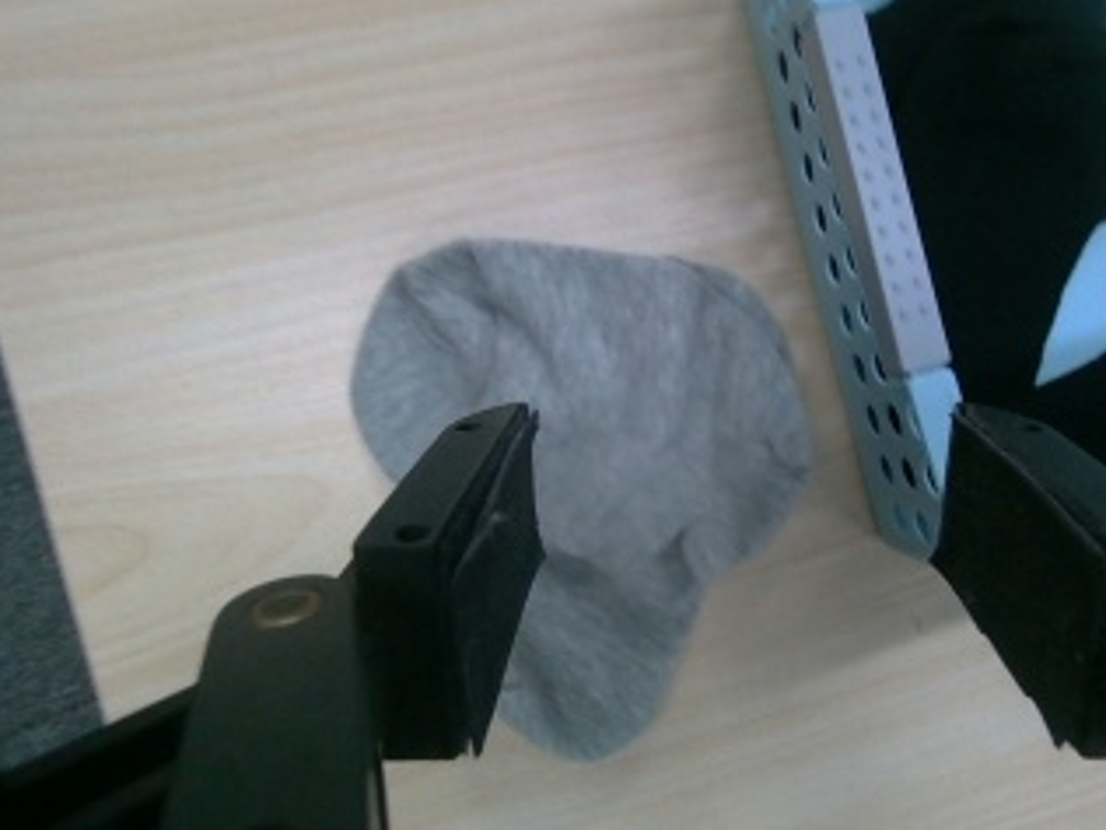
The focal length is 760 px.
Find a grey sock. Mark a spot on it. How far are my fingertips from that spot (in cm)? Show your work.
Where the fingertips would meet: at (733, 460), depth ≈ 11.4 cm
Grey sock: at (628, 341), depth ≈ 22.6 cm
Ahead = object depth - fingertip depth = 22.6 - 11.4 = 11.2 cm
Right of the fingertips ≈ -2.2 cm
Down from the fingertips ≈ -2.8 cm
Distance = sqrt(ahead^2 + right^2 + down^2) = sqrt(11.2^2 + (-2.2)^2 + (-2.8)^2) = 11.8 cm
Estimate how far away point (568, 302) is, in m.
0.227
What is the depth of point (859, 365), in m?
0.223
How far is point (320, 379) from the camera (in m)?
0.217
